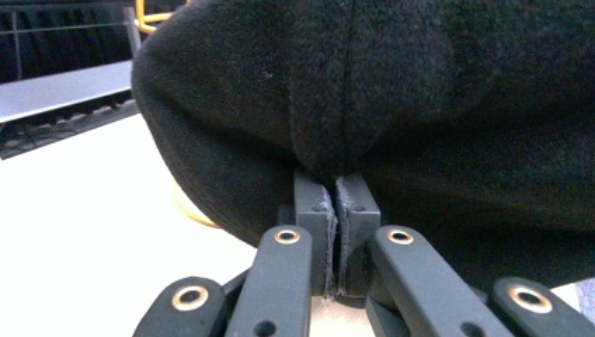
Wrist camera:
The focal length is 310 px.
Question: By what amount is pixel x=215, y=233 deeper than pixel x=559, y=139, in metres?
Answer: 0.220 m

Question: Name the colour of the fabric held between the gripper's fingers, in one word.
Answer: Black

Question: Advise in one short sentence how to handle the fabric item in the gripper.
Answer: Keep the fingers closed firmly on the fold and lift slowly so the fabric doesn't slip or snag.

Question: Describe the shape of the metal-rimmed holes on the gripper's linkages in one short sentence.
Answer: They are round, like small rings.

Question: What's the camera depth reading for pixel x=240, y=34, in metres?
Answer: 0.085 m

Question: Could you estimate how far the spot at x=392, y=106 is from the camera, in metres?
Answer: 0.081 m

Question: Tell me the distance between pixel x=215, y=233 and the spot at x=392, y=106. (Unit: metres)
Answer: 0.260 m

